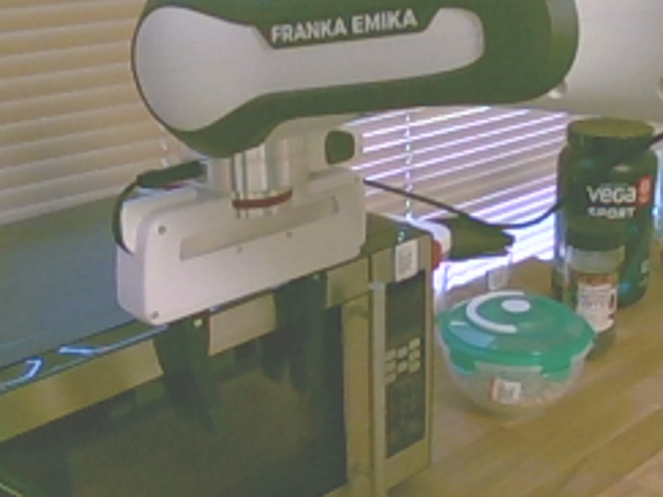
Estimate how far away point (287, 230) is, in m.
0.760
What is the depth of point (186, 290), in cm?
71.0
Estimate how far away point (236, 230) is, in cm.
72.9
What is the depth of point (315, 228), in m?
0.778
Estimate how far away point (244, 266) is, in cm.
74.0
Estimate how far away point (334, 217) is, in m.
0.789
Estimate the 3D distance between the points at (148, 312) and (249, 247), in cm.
8.6
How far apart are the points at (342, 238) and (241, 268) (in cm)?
9.5
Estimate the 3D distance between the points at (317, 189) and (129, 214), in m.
0.143
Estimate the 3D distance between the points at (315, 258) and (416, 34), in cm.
31.9
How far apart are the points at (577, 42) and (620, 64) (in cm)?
2.1
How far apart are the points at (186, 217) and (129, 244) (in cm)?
4.0
